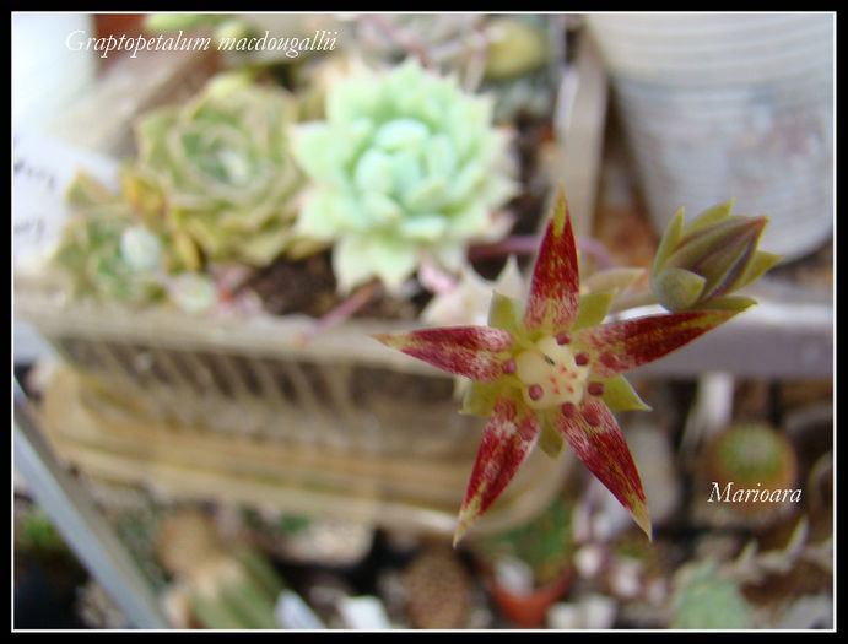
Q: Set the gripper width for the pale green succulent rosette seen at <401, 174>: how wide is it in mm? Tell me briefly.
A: Close to 48 millimetres.
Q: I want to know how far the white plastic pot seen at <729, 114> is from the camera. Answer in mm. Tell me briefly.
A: Depth: 201 millimetres.
